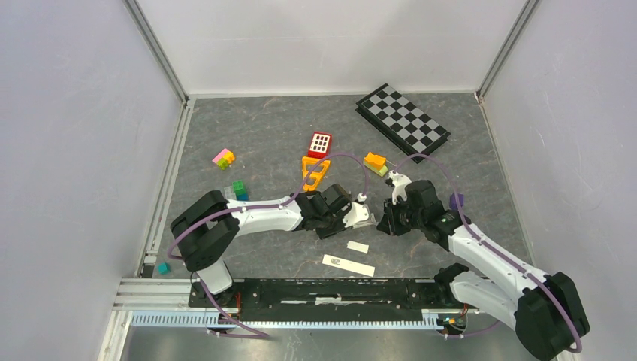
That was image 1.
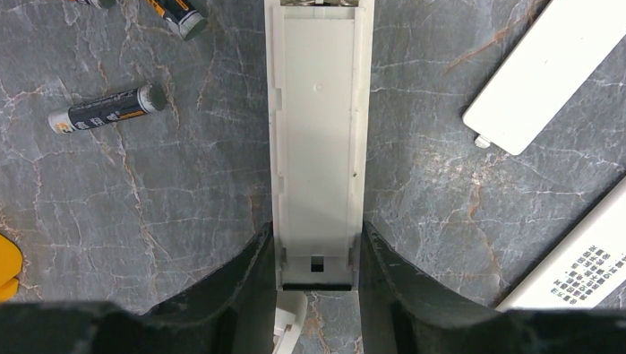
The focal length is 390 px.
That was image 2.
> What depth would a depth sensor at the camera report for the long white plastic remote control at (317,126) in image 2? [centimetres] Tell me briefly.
Looks like 11.2 cm.
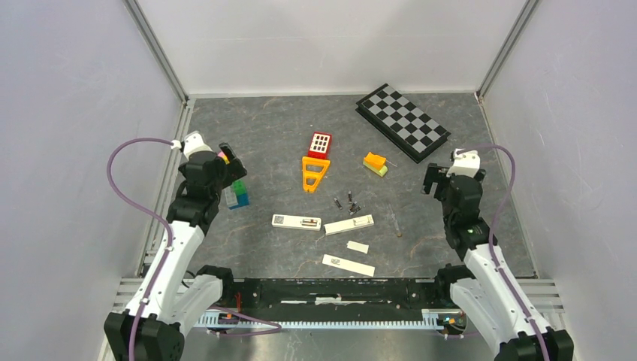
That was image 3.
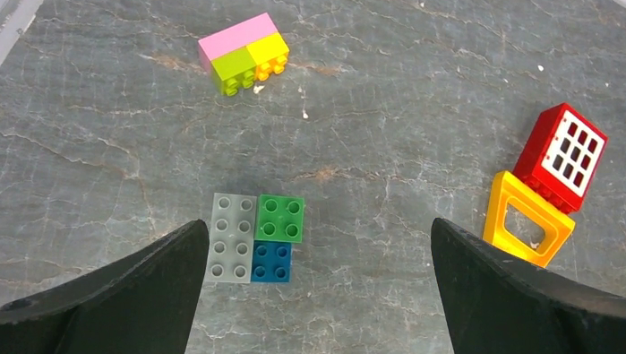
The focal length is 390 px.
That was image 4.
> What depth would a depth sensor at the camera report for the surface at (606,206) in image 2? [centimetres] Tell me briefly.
The surface at (606,206) in image 2 sits about 13.0 cm away.
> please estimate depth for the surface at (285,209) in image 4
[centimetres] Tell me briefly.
It's 27.2 cm away.
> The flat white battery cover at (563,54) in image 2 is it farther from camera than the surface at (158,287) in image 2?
Nope
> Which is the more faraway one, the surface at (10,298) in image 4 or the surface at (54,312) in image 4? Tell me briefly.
The surface at (10,298) in image 4 is further.
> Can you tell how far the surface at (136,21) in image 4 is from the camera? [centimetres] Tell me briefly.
33.2 cm or so.
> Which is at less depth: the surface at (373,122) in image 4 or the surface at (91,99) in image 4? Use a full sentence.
It looks like the surface at (91,99) in image 4 is nearer.
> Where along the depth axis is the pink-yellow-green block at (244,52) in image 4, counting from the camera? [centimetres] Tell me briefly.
Close to 31.7 cm.
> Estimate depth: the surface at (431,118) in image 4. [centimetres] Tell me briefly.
Its depth is about 38.6 cm.
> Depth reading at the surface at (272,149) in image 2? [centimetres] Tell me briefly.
Roughly 11.7 cm from the viewpoint.
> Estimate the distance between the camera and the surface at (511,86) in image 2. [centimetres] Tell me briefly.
Roughly 12.0 cm.
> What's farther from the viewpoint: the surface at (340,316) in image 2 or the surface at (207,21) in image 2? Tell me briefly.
The surface at (340,316) in image 2 lies farther out.
